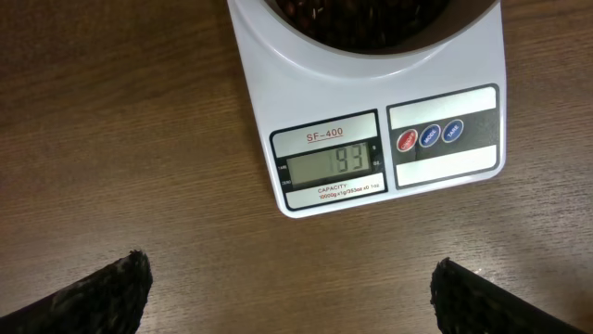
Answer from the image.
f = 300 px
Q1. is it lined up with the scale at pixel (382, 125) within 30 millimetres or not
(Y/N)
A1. N

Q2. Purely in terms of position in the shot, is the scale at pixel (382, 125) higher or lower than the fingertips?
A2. higher

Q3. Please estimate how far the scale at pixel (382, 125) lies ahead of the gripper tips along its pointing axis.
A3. about 0.108 metres

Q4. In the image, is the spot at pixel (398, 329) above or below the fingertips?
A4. below

